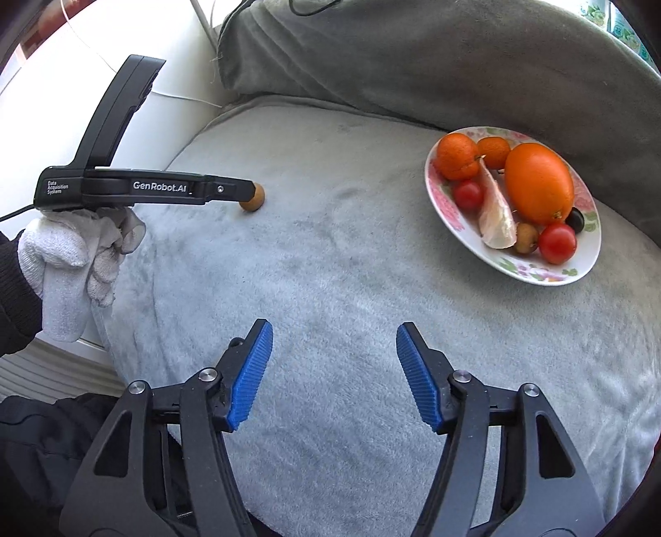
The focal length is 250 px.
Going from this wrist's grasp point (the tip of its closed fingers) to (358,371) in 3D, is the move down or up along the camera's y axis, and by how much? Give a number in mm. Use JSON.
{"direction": "down", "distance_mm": 37}

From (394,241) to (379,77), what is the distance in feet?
0.683

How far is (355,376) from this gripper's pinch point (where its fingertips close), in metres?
0.049

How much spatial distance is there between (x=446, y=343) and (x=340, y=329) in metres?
0.074

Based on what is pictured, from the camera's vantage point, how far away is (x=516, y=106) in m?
0.171

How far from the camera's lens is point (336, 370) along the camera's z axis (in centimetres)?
16.0

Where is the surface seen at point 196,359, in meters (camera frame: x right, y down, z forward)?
(-0.115, 0.084, 0.182)

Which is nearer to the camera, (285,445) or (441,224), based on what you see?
(285,445)

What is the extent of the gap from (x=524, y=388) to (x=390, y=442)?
4.00 inches

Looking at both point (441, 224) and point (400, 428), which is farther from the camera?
point (441, 224)

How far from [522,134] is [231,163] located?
364 mm

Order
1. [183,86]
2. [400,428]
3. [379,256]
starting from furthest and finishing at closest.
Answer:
1. [183,86]
2. [379,256]
3. [400,428]

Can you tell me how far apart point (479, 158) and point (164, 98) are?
0.485 metres

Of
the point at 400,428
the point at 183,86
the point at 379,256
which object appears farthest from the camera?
the point at 183,86

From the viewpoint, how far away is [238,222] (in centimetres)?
25.1

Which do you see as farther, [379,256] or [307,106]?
[307,106]

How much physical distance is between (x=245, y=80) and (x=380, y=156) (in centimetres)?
30.0

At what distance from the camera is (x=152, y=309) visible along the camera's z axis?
0.218 meters

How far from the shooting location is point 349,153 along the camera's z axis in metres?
0.265

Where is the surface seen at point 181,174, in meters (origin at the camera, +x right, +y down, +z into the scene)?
(-0.091, -0.052, 0.127)

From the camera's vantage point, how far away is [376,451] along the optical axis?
126mm

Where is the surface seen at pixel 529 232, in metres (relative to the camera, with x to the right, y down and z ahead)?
(0.148, -0.021, 0.149)

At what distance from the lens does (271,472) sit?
0.129m

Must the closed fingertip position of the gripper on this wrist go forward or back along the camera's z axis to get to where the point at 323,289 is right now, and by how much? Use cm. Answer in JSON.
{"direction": "forward", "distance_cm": 6.4}

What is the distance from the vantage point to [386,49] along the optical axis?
0.635 feet

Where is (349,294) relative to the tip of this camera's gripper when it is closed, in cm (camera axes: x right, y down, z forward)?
(1.2, -1.1, 5.8)

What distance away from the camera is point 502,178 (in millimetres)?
187
